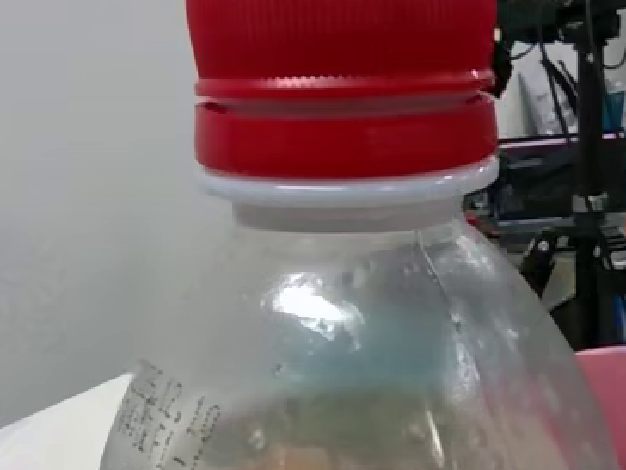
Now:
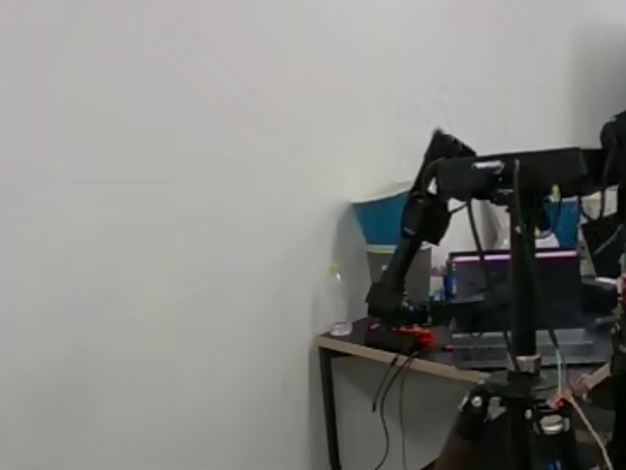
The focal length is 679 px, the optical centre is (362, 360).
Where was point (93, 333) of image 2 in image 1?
[150, 223]
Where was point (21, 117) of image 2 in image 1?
[71, 1]
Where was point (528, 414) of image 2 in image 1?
[597, 251]
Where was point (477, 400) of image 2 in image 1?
[543, 244]
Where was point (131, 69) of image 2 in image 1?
out of view
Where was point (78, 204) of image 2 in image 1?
[129, 91]
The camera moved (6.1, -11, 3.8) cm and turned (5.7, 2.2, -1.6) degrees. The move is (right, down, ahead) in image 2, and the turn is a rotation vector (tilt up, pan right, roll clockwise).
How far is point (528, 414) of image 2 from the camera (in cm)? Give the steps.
Same point in image 1: (597, 251)
Lens distortion: small
Without the rotation = (597, 251) rotated by (-5.7, -2.2, 1.6) degrees = (568, 326)
Disparity in y = 326 − 414 = -88 px
Pixels from centre = 326 − 360 = -34 px
Depth = (focal length × move down − pixels from centre × move ahead) ÷ disparity = (679 × (-11) − (-34) × 3.8) ÷ (-88) = (-7469 − (-129.2)) ÷ (-88) = -7339.8 ÷ (-88) = 83.4 cm
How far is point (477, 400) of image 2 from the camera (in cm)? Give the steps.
Same point in image 1: (543, 244)
Lens distortion: small
Without the rotation = (543, 244) rotated by (-5.7, -2.2, 1.6) degrees = (516, 318)
Disparity in y = 318 − 400 = -82 px
Pixels from centre = 318 − 360 = -42 px
Depth = (focal length × move down − pixels from centre × move ahead) ÷ disparity = (679 × (-11) − (-42) × 3.8) ÷ (-82) = (-7469 − (-159.6)) ÷ (-82) = -7309.4 ÷ (-82) = 89.1 cm
